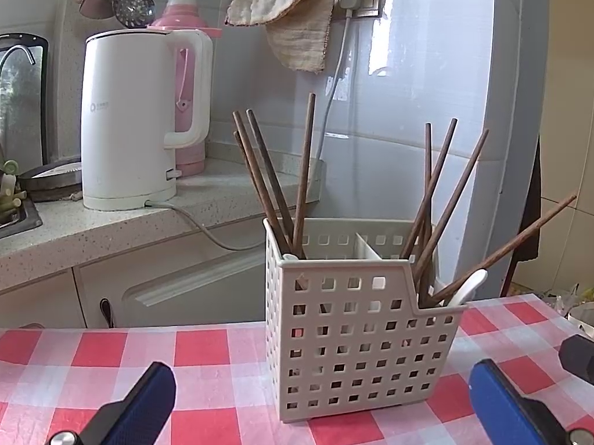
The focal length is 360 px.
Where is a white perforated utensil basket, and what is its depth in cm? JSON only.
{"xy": [351, 343], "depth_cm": 24.6}
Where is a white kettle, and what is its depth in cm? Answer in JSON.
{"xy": [132, 138], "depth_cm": 40.3}
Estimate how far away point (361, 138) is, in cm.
59.0
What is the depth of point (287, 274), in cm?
20.8
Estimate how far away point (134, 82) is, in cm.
37.4
